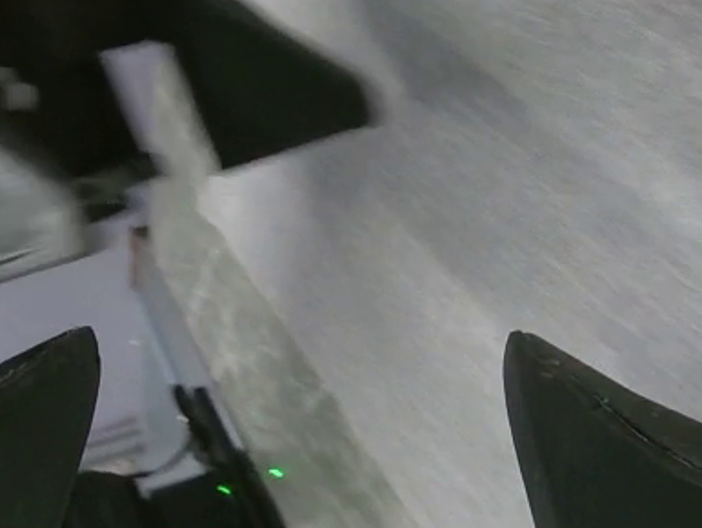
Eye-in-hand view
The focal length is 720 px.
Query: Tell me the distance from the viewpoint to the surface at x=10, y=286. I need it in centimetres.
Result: ~67.7 centimeters.
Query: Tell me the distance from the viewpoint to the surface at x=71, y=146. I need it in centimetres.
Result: ~22.8 centimeters.
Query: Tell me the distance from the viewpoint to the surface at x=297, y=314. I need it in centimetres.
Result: ~40.3 centimeters.
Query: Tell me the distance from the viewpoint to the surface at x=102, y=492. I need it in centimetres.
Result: ~48.5 centimeters.
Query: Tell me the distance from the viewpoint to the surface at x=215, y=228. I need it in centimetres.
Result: ~50.1 centimeters.
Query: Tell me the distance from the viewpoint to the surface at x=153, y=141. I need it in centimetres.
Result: ~59.9 centimeters.
